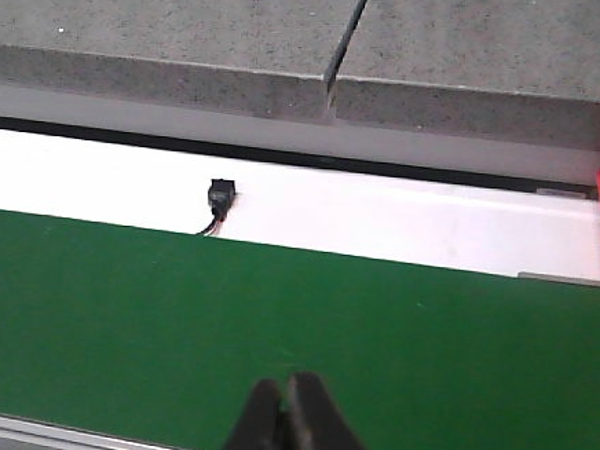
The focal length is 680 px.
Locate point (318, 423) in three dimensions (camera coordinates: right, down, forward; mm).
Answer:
(3, 28, 94)

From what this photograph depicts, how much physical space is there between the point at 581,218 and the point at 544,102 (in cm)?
10.3

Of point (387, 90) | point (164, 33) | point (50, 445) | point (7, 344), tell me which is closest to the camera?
point (50, 445)

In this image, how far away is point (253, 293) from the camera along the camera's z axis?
39.8cm

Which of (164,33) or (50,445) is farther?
(164,33)

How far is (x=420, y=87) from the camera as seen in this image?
521 millimetres

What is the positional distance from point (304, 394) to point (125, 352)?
0.928ft

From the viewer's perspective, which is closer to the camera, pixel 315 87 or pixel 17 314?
pixel 17 314

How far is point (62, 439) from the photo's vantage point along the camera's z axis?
337 millimetres

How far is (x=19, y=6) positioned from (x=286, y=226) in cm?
34.0

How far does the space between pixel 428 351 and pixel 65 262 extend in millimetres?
227

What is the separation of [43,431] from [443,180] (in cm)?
38.1

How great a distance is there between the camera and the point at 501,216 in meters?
0.549

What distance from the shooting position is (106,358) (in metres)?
0.364

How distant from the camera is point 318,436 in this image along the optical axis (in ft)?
0.293

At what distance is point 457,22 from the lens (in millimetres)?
596

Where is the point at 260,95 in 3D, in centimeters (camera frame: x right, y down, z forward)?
(-3.2, -10.5, 55.6)

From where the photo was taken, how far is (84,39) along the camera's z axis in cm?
58.7

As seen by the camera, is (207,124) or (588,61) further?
(207,124)

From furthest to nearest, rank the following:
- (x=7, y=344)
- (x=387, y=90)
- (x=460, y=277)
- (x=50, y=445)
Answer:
(x=387, y=90), (x=460, y=277), (x=7, y=344), (x=50, y=445)

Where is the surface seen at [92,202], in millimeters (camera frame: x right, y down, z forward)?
(-176, -19, 573)

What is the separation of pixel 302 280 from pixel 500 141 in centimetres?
23.1

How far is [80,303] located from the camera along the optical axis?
395 millimetres
